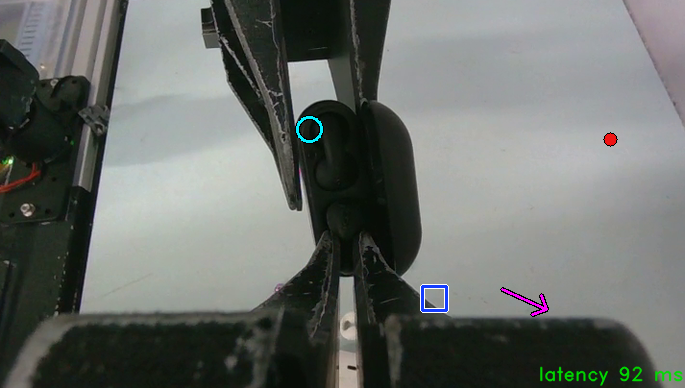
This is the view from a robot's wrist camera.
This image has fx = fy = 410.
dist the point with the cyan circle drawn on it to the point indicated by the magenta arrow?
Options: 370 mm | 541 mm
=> 370 mm
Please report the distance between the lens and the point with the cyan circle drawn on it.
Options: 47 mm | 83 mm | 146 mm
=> 146 mm
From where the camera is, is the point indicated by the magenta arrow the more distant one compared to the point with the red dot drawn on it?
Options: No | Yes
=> No
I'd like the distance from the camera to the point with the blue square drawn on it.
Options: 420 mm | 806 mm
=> 420 mm
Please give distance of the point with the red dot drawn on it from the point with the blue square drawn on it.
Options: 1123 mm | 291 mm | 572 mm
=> 291 mm
